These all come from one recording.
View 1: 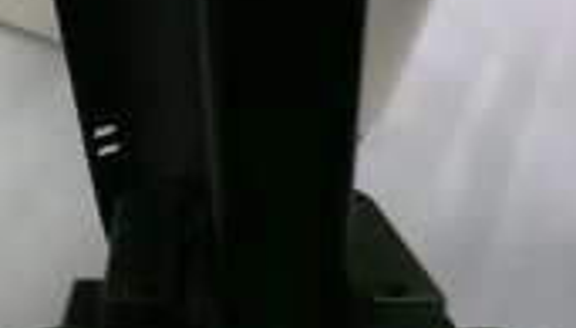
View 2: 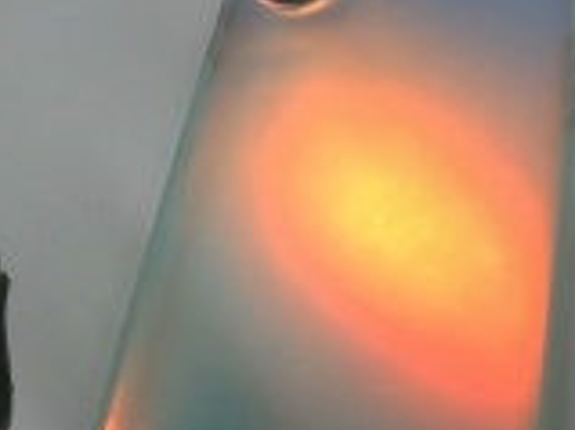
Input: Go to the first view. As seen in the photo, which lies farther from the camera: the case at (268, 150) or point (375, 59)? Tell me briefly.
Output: Given the case at (268, 150) and point (375, 59), the farther one from the lens is point (375, 59).
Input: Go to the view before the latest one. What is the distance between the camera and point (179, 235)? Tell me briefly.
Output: Seen from the camera, point (179, 235) lies at a depth of 9.2 centimetres.
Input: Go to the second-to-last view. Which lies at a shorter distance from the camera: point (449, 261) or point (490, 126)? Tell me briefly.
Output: Checking point (449, 261) against point (490, 126), the one with less depth is point (449, 261).
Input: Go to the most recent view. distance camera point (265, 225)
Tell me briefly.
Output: The estimated depth of point (265, 225) from the camera is 14.8 centimetres.
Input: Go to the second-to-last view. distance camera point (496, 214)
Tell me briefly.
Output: The estimated depth of point (496, 214) from the camera is 26.4 centimetres.
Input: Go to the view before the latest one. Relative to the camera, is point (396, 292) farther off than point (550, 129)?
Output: No.
